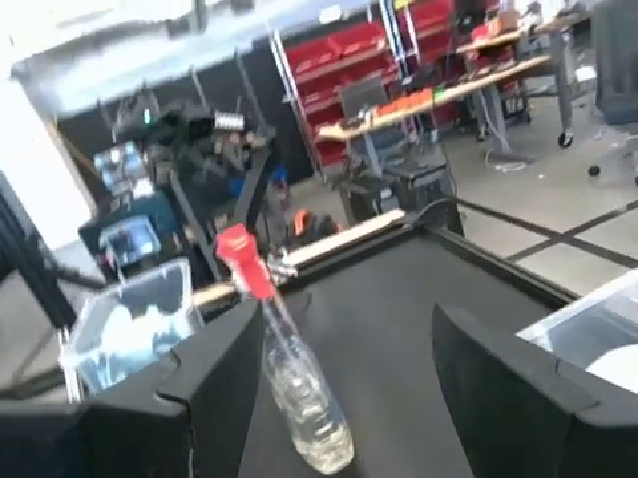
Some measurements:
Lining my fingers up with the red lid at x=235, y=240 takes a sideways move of 7 cm to the left.
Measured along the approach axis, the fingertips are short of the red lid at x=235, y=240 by 25 cm.
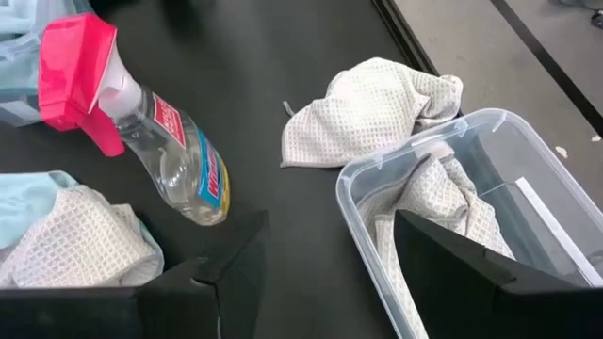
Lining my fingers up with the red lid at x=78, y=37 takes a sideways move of 14 cm to the left.
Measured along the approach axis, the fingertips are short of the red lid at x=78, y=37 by 10 cm.
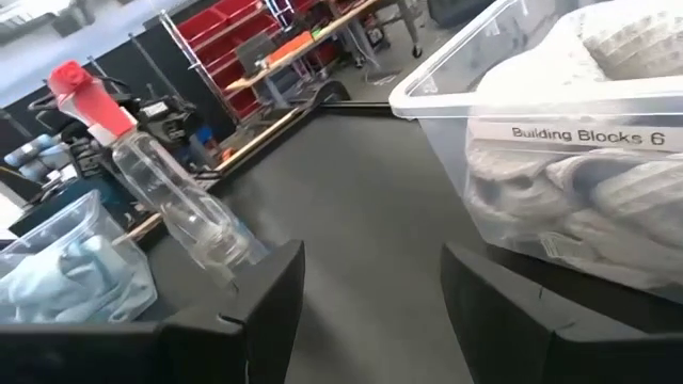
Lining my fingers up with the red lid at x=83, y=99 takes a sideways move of 19 cm to the left.
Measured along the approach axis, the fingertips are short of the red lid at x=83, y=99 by 15 cm.
